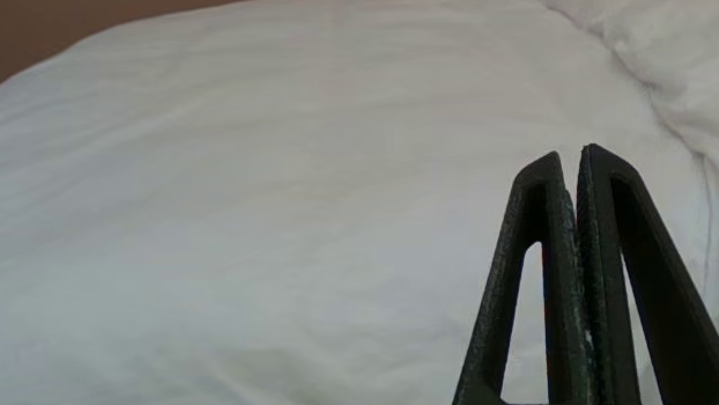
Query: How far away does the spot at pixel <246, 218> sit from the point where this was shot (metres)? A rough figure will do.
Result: approx. 0.78 metres
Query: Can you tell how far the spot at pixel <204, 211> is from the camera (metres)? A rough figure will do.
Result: approx. 0.81 metres
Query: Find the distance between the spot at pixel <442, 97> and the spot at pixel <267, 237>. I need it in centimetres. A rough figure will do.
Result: approx. 44 centimetres
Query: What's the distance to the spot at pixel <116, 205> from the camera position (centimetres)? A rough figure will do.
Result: approx. 86 centimetres
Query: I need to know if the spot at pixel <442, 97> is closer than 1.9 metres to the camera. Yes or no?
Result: yes
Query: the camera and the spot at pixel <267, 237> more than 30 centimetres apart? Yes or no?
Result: yes
